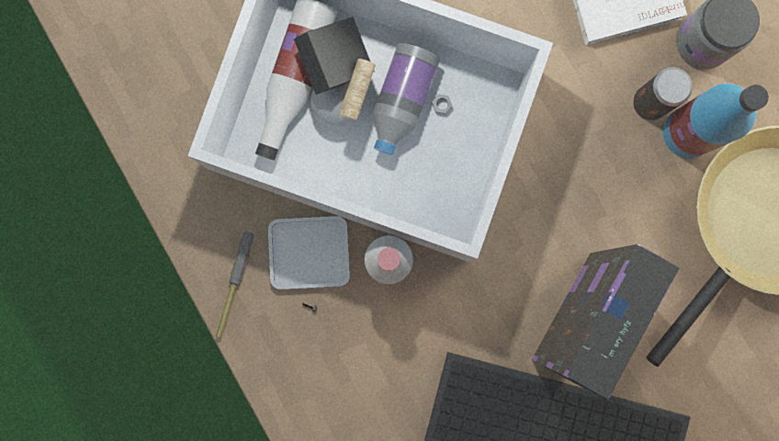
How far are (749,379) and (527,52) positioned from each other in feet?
1.877

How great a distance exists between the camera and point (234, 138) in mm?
1633

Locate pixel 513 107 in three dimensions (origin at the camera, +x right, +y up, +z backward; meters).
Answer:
(0.178, 0.162, -1.620)

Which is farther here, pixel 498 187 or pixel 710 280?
pixel 710 280

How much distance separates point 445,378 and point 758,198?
523 mm

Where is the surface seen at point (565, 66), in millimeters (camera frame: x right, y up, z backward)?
(258, 225, -1643)

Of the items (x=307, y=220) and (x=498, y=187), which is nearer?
(x=498, y=187)

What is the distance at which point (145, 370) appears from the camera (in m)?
2.407

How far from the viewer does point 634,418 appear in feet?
5.230

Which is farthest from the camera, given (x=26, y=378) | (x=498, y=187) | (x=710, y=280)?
(x=26, y=378)

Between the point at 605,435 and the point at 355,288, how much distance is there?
412mm

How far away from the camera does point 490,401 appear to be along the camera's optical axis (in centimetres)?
159.5

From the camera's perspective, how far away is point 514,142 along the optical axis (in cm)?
146.4

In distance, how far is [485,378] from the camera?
1.598 metres

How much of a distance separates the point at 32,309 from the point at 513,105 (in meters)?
1.279

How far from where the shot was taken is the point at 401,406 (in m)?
1.612

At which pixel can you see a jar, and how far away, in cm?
(716, 32), 150.9 cm

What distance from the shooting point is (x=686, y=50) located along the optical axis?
160.1 cm
